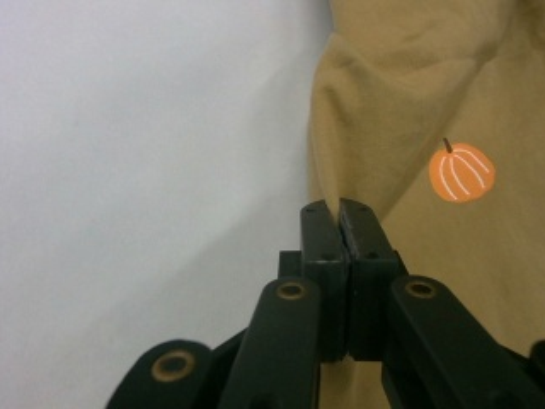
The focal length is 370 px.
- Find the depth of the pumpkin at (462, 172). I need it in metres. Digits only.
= 0.124
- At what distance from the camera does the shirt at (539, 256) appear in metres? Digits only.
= 0.112
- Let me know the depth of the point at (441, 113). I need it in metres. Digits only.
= 0.128
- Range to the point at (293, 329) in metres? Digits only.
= 0.060
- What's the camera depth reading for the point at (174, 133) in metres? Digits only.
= 0.136
